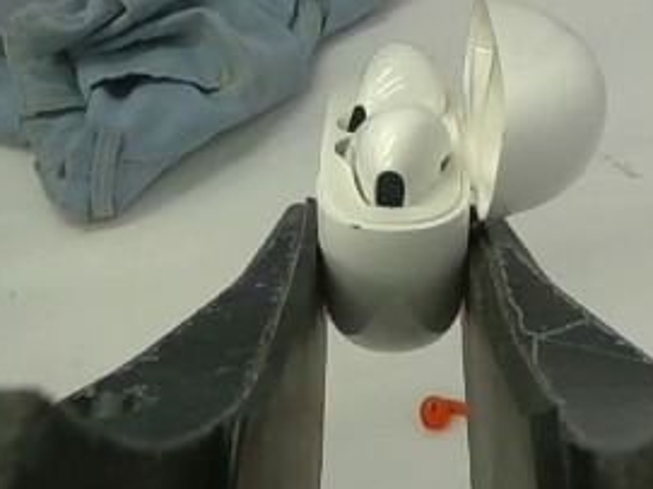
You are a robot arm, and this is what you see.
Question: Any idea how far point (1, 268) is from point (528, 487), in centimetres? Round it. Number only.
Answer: 56

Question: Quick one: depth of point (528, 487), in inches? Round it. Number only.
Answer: 3

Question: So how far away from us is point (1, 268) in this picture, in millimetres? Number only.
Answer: 591

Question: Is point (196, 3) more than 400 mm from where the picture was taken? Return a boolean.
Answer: true

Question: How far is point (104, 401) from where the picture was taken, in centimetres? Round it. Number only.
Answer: 8

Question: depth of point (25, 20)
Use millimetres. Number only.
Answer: 659

